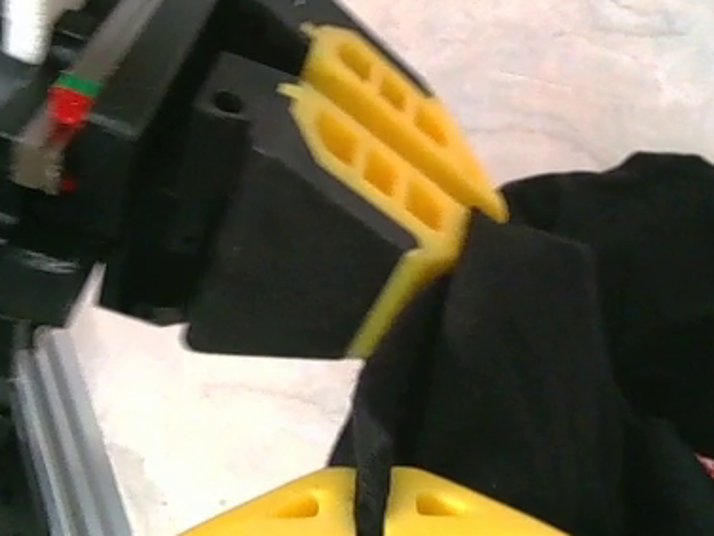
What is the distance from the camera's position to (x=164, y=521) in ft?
1.375

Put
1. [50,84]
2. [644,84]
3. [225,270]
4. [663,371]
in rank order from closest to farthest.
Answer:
1. [50,84]
2. [225,270]
3. [663,371]
4. [644,84]

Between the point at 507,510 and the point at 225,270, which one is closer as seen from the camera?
the point at 507,510

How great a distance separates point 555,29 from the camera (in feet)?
1.776

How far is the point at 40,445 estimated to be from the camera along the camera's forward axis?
0.482 metres

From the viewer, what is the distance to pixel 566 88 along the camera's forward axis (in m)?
0.503

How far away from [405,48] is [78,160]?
50.8 centimetres

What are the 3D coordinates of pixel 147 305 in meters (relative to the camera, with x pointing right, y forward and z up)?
(-0.045, 0.160, -0.008)

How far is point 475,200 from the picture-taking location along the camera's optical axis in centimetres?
16.8

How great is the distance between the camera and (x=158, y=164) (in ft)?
0.447

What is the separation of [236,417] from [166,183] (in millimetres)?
323

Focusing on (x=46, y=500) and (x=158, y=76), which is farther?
(x=46, y=500)

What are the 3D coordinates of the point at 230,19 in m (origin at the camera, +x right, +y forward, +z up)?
(-0.026, 0.150, 0.051)

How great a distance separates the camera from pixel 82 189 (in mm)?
122

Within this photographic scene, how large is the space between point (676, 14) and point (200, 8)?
0.462 metres

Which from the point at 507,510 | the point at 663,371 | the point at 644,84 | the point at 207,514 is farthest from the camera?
the point at 644,84

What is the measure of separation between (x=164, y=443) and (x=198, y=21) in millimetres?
358

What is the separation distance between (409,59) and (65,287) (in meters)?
0.493

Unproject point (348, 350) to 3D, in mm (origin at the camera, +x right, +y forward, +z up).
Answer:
(-2, 155, -17)

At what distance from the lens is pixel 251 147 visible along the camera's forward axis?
12.5 centimetres

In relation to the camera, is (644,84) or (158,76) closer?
(158,76)

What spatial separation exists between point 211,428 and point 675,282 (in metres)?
0.267

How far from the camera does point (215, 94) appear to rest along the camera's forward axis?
0.130 m
